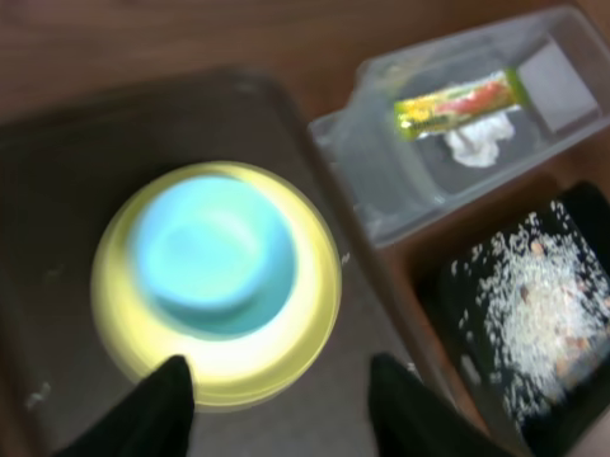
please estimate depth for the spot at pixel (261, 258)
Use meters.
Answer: 0.339 meters
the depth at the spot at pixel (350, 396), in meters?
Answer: 0.340 meters
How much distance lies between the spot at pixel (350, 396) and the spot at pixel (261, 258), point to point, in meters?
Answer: 0.135 meters
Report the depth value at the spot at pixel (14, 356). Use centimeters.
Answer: 26.1 centimeters
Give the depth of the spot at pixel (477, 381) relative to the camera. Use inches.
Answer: 14.6 inches
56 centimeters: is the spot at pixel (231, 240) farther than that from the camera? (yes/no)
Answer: No
